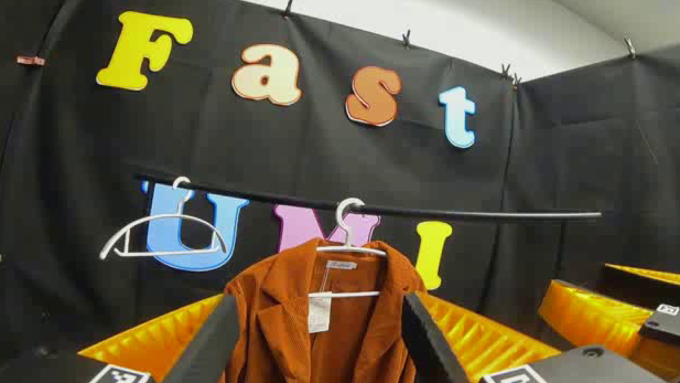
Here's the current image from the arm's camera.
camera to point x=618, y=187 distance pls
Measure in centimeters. 90.3
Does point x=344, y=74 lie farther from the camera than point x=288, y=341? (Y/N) Y
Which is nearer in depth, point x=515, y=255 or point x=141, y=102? point x=141, y=102
